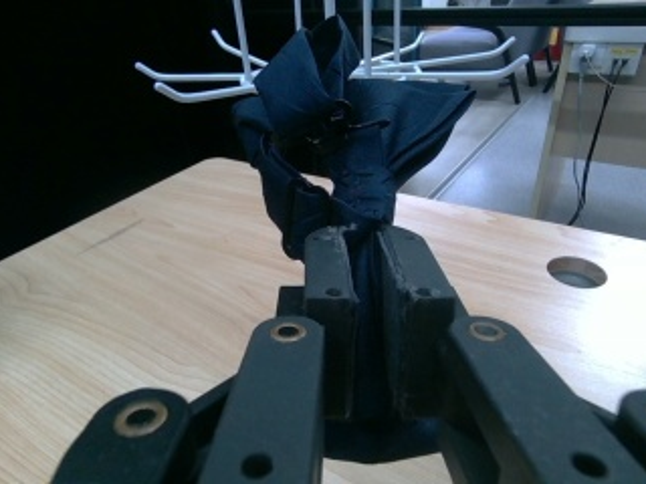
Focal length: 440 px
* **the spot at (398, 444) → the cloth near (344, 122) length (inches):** 3.4
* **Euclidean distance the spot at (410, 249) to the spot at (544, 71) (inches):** 161.5
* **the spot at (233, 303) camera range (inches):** 15.7
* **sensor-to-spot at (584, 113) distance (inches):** 51.4
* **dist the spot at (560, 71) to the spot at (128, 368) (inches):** 55.3
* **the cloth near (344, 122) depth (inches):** 5.0
